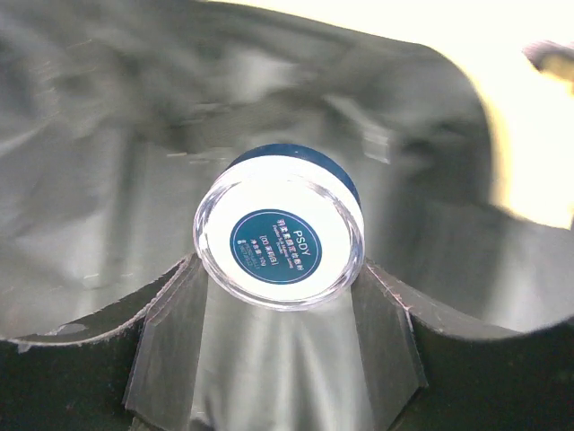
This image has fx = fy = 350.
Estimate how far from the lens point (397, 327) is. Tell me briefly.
88 millimeters from the camera.
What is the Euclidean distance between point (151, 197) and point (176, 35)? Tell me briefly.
Somewhere around 117 millimeters.
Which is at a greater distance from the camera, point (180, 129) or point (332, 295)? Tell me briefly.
Point (180, 129).
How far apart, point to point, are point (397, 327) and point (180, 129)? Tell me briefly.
Approximately 226 millimeters.
